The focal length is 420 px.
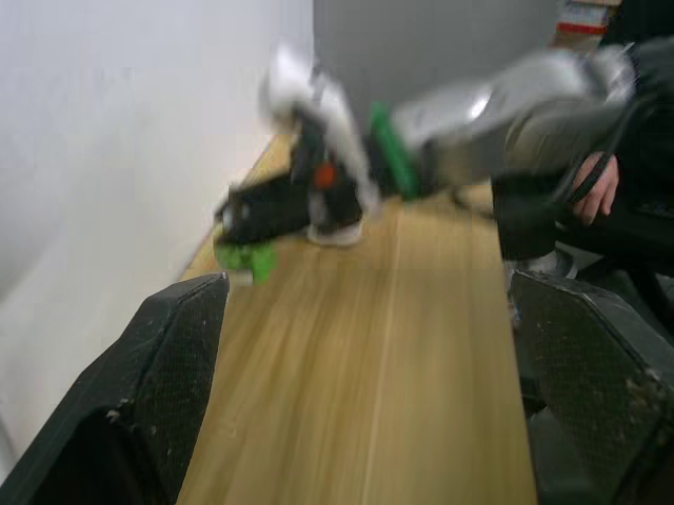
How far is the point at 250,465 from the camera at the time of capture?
261 mm

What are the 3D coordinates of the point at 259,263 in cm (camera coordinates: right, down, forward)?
(-6.7, 1.0, 36.0)

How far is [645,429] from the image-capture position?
0.062m

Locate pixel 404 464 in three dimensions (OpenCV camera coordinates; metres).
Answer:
(0.044, 0.137, 0.264)

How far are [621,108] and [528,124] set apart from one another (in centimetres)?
5.1

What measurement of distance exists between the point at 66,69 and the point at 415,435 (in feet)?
1.003

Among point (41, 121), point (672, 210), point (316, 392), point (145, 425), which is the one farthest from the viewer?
point (672, 210)

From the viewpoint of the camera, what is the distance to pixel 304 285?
374 mm

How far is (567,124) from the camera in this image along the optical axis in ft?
0.783

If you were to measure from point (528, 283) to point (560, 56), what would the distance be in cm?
21.1

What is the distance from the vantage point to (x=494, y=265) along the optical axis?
391 mm

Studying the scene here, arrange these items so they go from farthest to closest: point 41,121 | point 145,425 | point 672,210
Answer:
point 672,210 → point 41,121 → point 145,425

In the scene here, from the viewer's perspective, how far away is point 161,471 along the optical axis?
0.065 metres

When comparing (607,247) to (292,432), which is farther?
(607,247)

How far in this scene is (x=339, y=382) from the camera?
0.995 feet

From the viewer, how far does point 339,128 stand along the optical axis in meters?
0.243

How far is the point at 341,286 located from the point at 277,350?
86 millimetres

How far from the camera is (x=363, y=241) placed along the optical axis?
0.422 meters

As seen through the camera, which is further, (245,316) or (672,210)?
(672,210)

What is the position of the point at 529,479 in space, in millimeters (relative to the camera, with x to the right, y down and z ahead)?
(120, 141, 254)

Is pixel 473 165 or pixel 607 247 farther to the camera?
pixel 607 247

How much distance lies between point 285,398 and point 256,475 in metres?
0.053

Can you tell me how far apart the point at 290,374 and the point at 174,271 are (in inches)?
5.55
